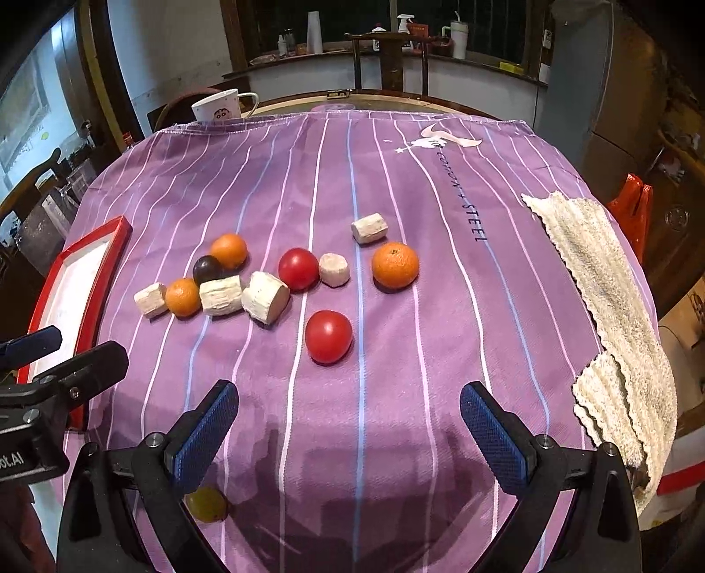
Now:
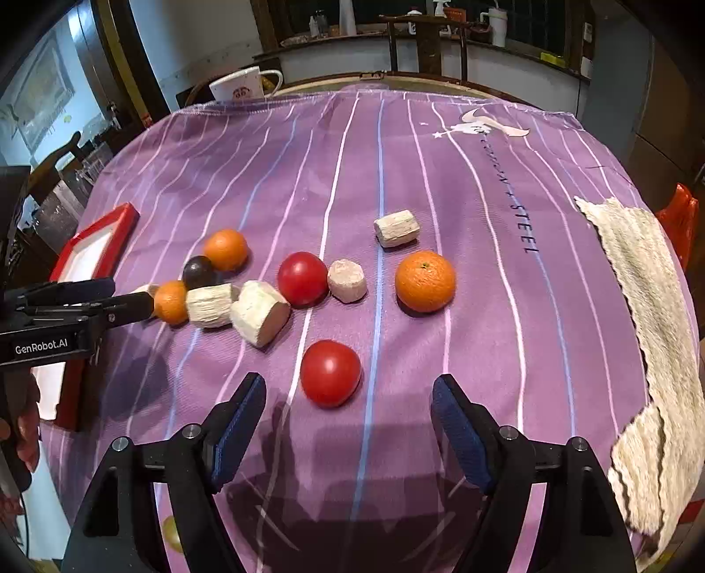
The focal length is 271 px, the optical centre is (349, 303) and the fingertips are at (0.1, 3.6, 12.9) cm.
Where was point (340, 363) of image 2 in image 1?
[336, 326]
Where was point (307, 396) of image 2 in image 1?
[311, 356]
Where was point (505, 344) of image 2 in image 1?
[463, 309]
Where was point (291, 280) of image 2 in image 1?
[290, 270]
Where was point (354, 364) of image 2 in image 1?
[347, 328]
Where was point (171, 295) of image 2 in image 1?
[183, 289]
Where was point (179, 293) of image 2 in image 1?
[190, 287]
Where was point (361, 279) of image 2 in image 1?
[345, 266]
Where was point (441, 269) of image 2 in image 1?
[407, 252]
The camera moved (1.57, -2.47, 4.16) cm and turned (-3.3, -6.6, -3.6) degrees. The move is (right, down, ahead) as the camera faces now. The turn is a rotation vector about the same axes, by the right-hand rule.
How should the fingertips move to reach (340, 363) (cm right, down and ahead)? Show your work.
Match in image 1: (336, 326)
Lens distortion: small
Corrected for the turn = (336, 326) rotated by (3.3, 6.6, 3.6) degrees = (366, 310)
Shift in y = 310 - 363 = -53 px
Pixels from centre = 310 - 303 = 7 px
Depth = (focal length * move down - pixels from centre * move ahead) / shift = (271 * (-2.47) - 7 * 4.16) / (-53) = (-669.37 - 29.12) / (-53) = -698.49 / (-53) = 13.2 cm
Right of the camera = (x - centre x) * depth / focal length = (340 - 349) * 13.2 / 271 = -0.4 cm
Down from the camera = (y - centre y) * depth / focal length = (363 - 303) * 13.2 / 271 = 2.9 cm
From the fingertips = (right, down, depth) - fingertips = (-0.4, 2.9, 13.2) - (0.1, 3.6, 12.9) = (-0.5, -0.7, 0.3) cm
Would the fingertips close on that exact spot? yes
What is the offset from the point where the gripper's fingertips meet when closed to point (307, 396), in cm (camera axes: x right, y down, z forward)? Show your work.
Match in image 1: (311, 356)
Lens distortion: small
Corrected for the turn = (311, 356) rotated by (3.3, 6.6, 3.6) degrees = (340, 338)
Shift in y = 338 - 396 = -58 px
Pixels from centre = 338 - 303 = 35 px
Depth = (focal length * move down - pixels from centre * move ahead) / shift = (271 * (-2.47) - 35 * 4.16) / (-58) = (-669.37 - 145.6) / (-58) = -814.97 / (-58) = 14.1 cm
Right of the camera ≈ -2.3 cm
Down from the camera ≈ 5.1 cm
From the fingertips = (right, down, depth) - fingertips = (-2.3, 5.1, 14.1) - (0.1, 3.6, 12.9) = (-2.4, 1.5, 1.2) cm
Would the fingertips close on that exact spot? maybe
